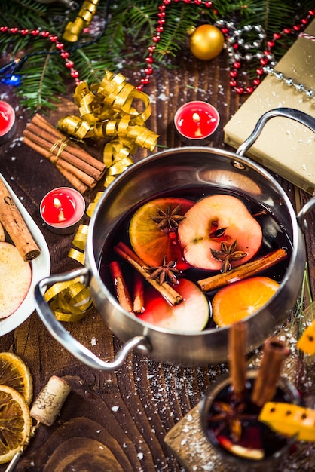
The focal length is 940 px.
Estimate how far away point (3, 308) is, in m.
0.848
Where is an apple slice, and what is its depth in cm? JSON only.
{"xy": [218, 231], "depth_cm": 81.4}
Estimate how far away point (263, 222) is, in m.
0.815
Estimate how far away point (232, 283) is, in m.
0.788
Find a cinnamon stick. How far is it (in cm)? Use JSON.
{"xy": [243, 271], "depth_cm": 79.0}
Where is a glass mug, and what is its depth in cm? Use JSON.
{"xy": [244, 426], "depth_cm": 67.7}
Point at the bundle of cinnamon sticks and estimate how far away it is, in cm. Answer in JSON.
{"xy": [63, 154], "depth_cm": 90.3}
